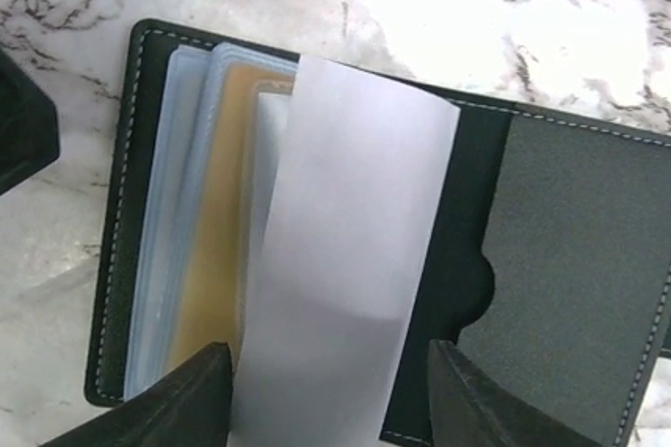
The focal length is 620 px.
To move the black card holder at (585,273) off the picture by the shortest route, should it be slid right or left?

right

To centre the black card holder at (585,273) by trimming the frame, which side should I trim, right or left?

left

Does the tan-gold credit card at (217,273) come before or after the image centre in a left-to-right scan?

before

